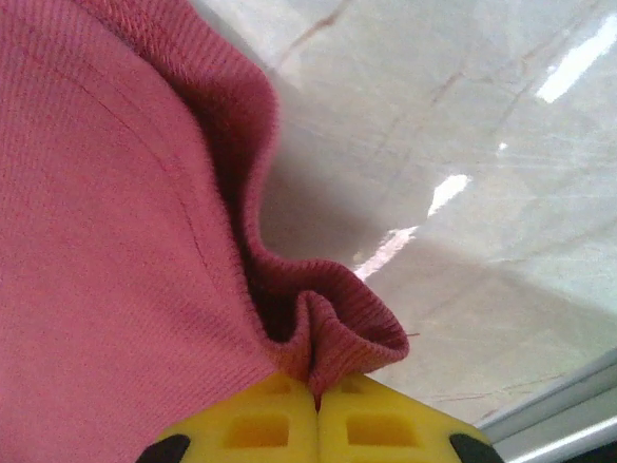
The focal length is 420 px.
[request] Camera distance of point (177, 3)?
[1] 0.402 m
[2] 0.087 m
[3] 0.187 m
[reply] 2
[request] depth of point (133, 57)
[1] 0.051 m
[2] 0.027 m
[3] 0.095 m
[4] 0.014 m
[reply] 3
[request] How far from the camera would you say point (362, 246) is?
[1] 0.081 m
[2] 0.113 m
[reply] 2
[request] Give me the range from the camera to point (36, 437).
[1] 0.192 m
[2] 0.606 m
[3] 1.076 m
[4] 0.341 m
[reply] 1
